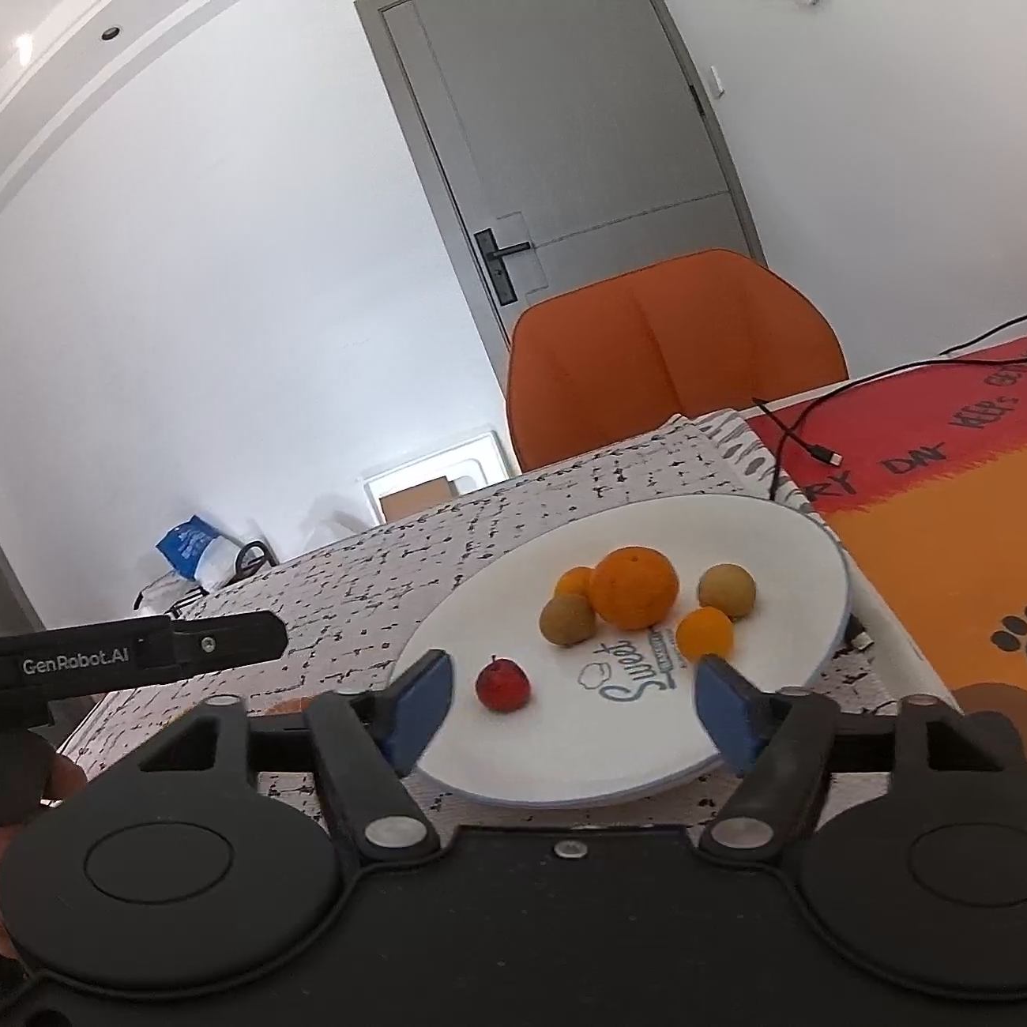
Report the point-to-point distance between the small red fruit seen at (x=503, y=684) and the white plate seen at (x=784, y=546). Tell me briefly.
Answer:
14.1 cm
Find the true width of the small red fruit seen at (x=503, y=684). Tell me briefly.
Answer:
I'd estimate 2.5 cm.
